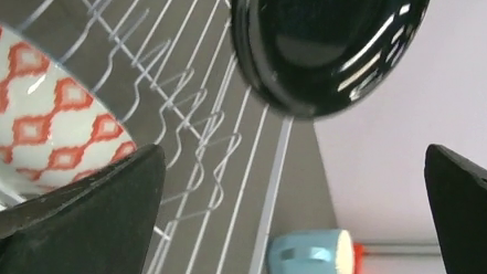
Does a leftward nudge carry the patterned bowl at pixel <19, 105> toward the centre or away from the centre of the image?

away from the centre

If you cut the picture in two and binned the half with the patterned bowl at pixel <19, 105>, which half, right or left, did you bin?

left

